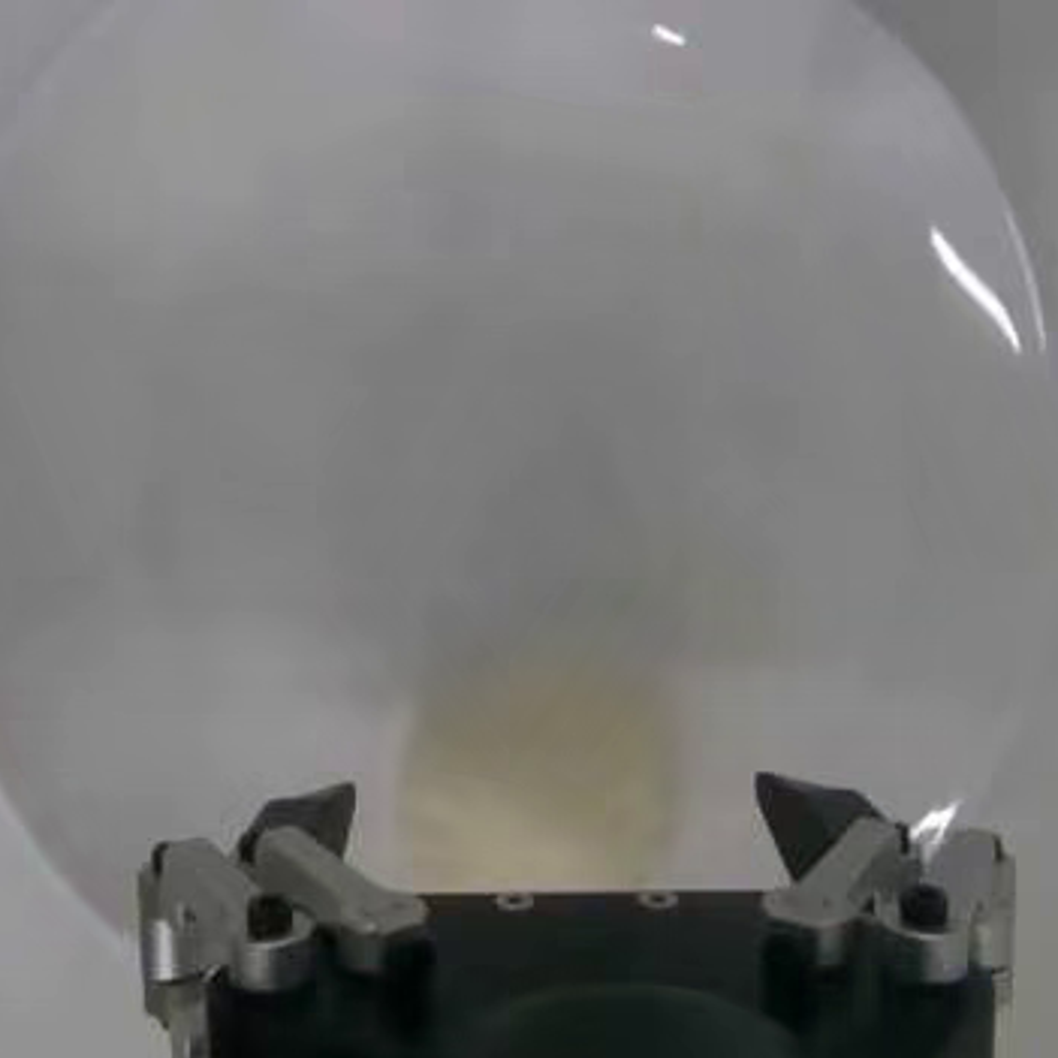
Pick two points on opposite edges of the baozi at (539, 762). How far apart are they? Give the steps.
True span ≈ 8.1 cm
Opposite edges: (405, 762), (676, 762)
Span in the image = 676 - 405 = 271 px
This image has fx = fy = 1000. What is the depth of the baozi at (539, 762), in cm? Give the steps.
Distance = focal length × true span / span in the image = 1000 × 8.1 / 271 = 29.9 cm
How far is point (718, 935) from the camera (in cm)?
15.4
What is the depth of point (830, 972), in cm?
14.8
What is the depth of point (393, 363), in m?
0.269
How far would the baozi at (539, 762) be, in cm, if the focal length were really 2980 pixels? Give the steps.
Distance = focal length × true span / span in the image = 2980 × 8.1 / 271 = 89.1 cm
